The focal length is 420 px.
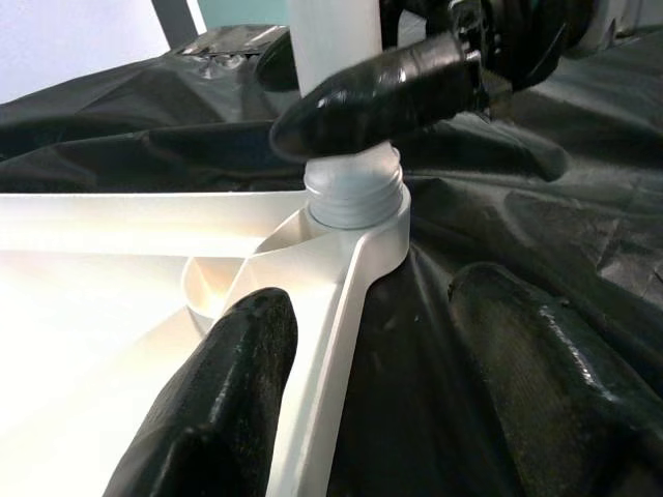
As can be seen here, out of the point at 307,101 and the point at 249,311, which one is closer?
the point at 249,311

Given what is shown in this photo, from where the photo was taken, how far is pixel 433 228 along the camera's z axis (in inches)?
9.40

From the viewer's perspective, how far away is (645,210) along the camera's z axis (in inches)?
8.90

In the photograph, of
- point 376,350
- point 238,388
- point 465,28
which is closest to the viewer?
point 238,388

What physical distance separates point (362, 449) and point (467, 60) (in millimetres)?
139

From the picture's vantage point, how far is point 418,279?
8.57 inches

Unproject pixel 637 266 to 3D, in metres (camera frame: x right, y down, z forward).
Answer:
(0.144, 0.009, 0.202)

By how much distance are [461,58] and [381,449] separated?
0.448ft

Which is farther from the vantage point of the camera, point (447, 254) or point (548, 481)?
point (447, 254)

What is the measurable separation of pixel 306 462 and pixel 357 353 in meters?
0.074

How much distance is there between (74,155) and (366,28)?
0.918 feet

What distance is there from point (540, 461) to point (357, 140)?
10.2cm

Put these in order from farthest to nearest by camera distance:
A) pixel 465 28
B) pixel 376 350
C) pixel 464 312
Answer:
pixel 376 350 → pixel 465 28 → pixel 464 312

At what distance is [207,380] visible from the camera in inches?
2.50

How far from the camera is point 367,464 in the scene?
0.153 metres

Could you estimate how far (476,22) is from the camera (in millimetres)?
131

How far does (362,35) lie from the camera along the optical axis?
14.3cm

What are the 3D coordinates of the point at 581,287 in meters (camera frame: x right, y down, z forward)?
(0.116, 0.019, 0.200)

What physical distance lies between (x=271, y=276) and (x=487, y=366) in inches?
5.07

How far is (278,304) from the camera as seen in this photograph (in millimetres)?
93

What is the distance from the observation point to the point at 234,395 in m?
0.063

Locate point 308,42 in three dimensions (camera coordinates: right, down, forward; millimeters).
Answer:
(-10, -72, 148)

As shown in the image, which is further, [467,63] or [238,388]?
[467,63]
